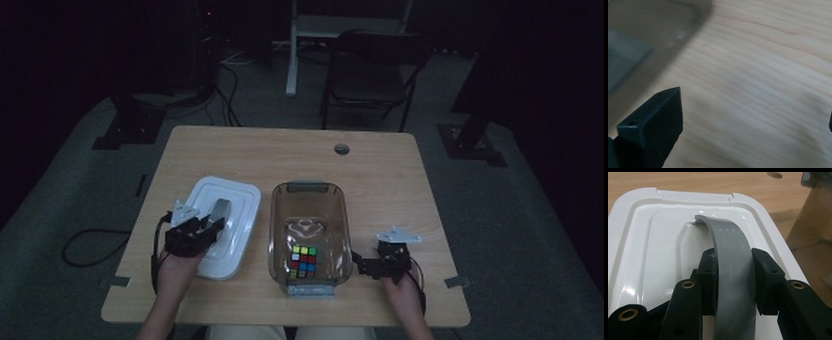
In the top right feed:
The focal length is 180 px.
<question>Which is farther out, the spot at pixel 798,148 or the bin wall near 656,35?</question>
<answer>bin wall near 656,35</answer>
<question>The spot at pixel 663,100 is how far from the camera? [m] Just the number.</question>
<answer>0.079</answer>
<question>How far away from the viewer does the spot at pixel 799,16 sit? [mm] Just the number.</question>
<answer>162</answer>
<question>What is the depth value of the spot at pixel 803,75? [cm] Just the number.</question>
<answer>12.9</answer>
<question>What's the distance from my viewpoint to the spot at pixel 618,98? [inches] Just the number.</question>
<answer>5.6</answer>
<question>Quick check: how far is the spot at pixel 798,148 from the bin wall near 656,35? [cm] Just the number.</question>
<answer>15.0</answer>
